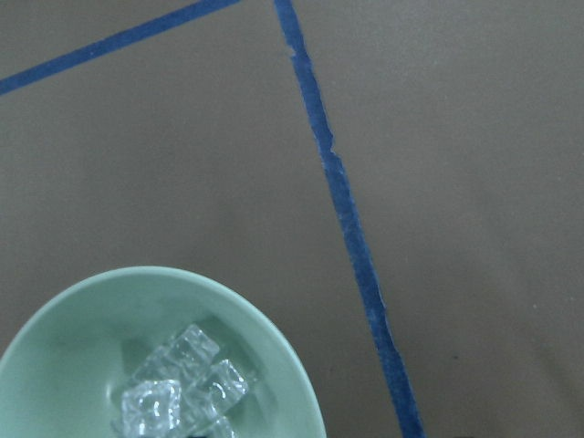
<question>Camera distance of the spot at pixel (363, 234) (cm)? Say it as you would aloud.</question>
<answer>Twenty centimetres.</answer>
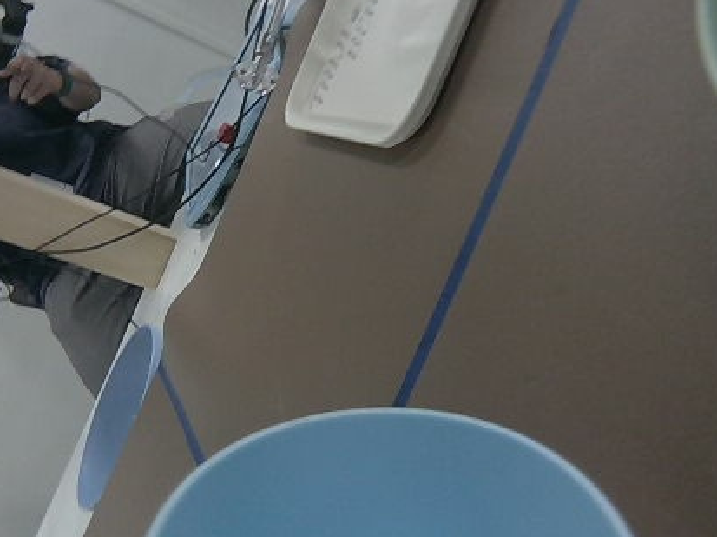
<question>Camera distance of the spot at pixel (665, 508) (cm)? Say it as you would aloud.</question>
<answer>Twenty-four centimetres.</answer>
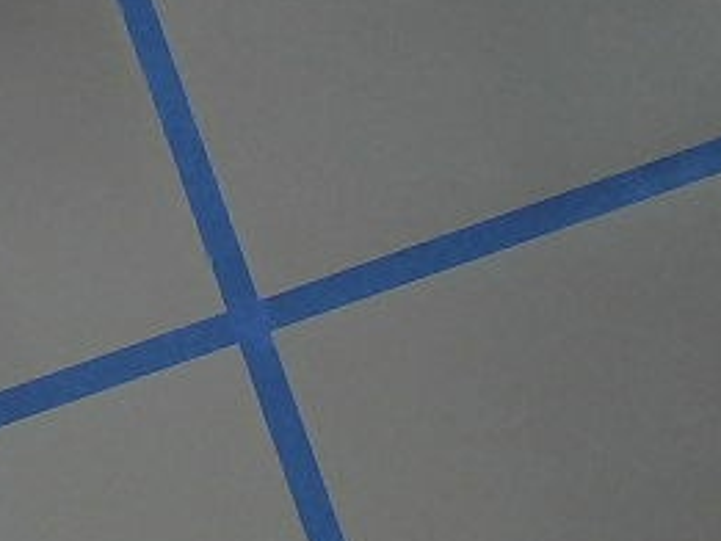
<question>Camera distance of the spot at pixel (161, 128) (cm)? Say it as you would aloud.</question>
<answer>Thirty-nine centimetres.</answer>
